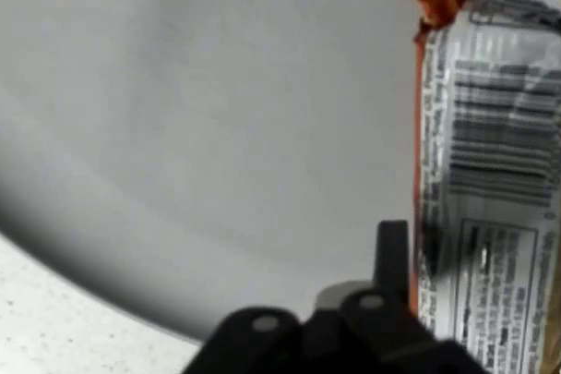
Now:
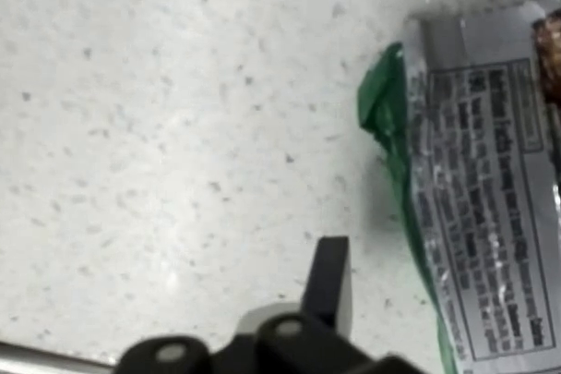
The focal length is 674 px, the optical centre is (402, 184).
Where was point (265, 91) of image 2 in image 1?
out of view
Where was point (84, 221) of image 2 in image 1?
out of view
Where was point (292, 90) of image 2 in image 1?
out of view
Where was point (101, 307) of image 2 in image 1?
out of view
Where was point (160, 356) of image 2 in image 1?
on the gripper
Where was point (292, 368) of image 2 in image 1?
on the gripper
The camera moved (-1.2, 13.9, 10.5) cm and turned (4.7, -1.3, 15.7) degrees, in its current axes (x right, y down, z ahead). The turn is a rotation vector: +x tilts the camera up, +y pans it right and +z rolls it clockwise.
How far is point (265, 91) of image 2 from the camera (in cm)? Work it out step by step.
Same point in image 1: out of view, so can't triangulate
Depth by eye ≈ 15.7 cm
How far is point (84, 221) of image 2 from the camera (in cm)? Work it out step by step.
Same point in image 1: out of view, so can't triangulate
Depth by eye ≈ 18.0 cm
